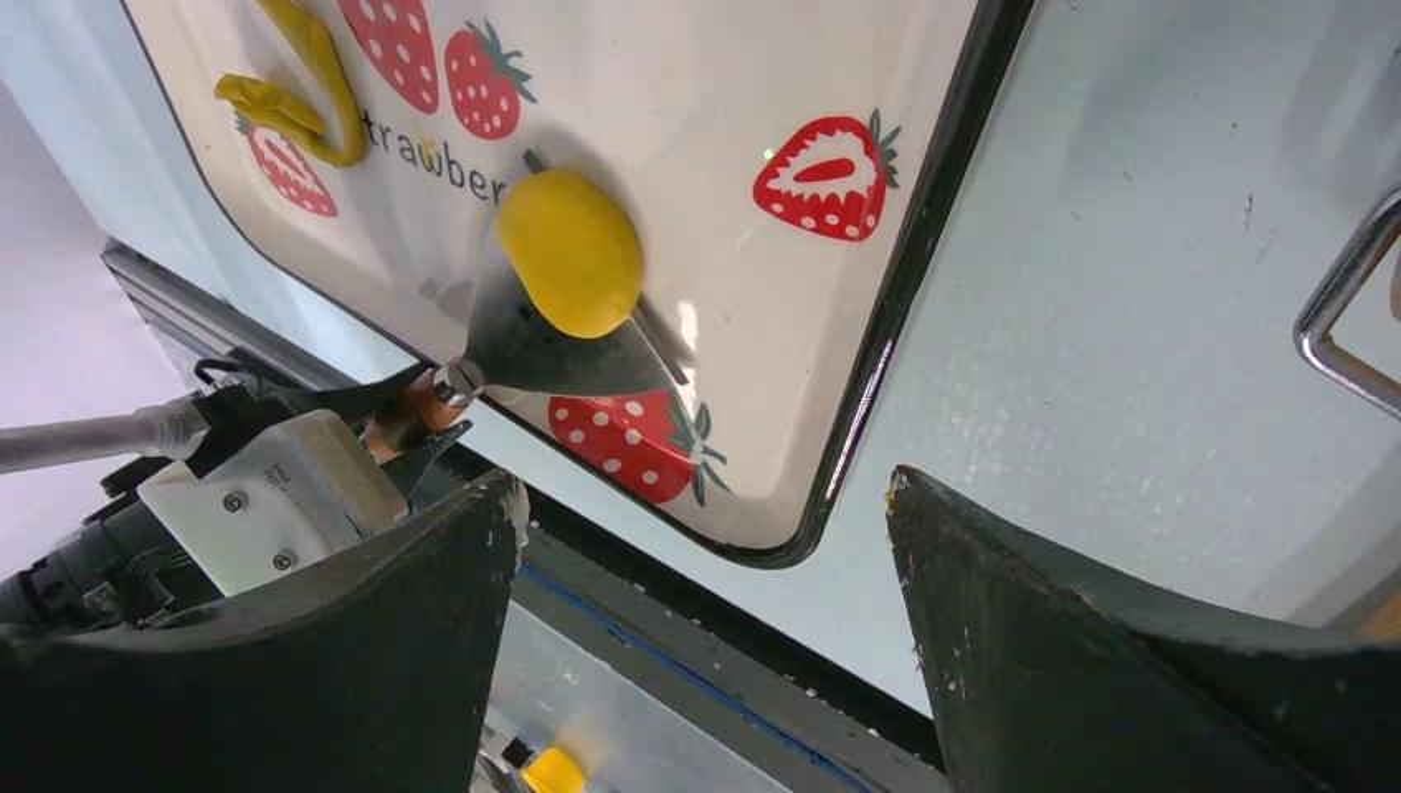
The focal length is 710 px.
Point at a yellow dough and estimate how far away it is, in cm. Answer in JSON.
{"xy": [567, 232], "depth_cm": 21.8}
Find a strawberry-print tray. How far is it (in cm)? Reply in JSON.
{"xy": [742, 111], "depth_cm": 17.4}
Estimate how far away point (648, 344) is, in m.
0.243
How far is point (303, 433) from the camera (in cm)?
18.9
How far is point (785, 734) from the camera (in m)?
0.377
